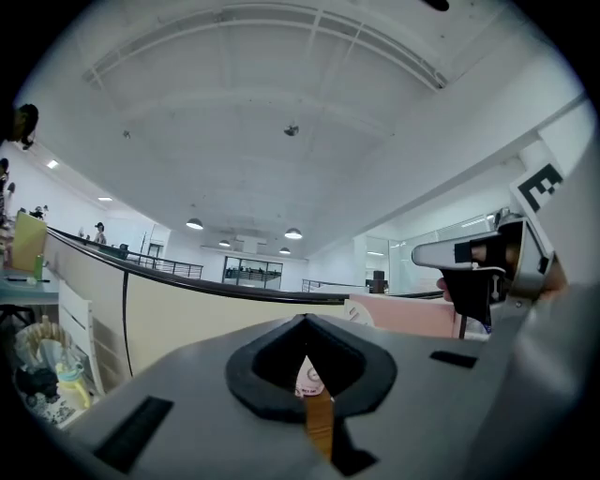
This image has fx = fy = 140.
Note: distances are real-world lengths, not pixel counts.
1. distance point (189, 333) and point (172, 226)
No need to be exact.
592 cm.
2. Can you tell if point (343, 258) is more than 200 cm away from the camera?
Yes.
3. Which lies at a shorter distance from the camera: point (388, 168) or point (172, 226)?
Point (388, 168).
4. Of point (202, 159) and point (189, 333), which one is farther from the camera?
Point (202, 159).
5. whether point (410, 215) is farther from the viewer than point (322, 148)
Yes.
